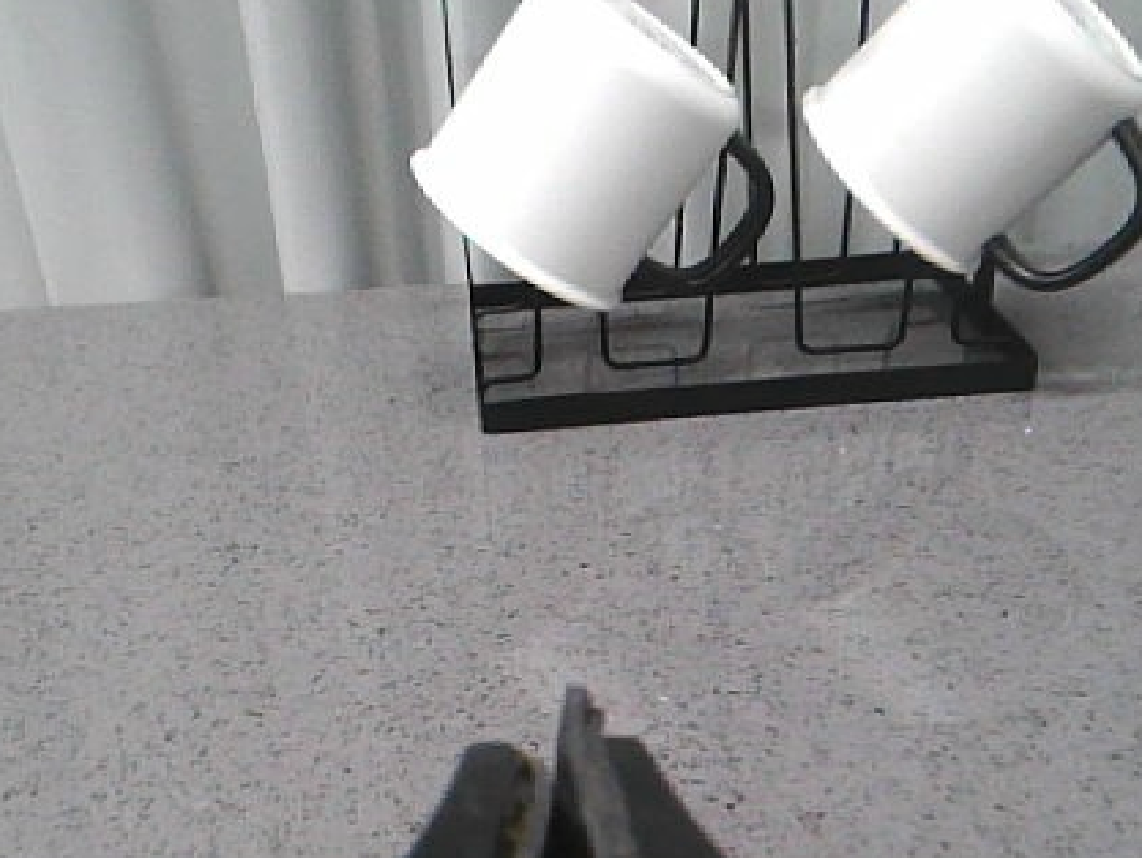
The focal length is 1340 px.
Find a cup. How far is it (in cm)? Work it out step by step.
Pixel: (995, 77)
Edge pixels: (900, 236), (1116, 27)
Span in pixels = √((1116 − 900)² + (236 − 27)²) = 301 px
True span ≈ 10.2 cm
Depth = focal length × true span / span in pixels = 1340 × 10.2 / 301 = 45.4 cm
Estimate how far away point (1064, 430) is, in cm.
52.4
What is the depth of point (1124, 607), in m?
0.421
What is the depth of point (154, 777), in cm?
37.5
